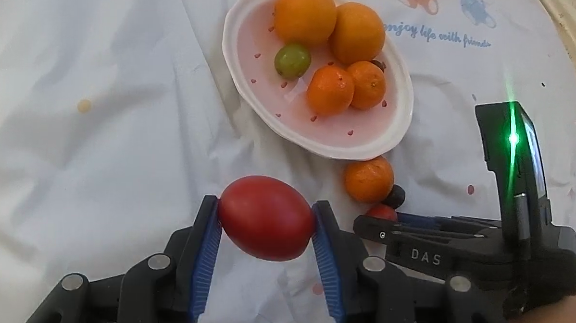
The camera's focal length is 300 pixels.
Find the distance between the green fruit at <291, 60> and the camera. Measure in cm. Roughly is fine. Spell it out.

twenty-five centimetres

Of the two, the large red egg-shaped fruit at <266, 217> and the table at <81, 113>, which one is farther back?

the table

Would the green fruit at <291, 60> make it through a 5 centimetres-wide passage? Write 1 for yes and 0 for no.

1

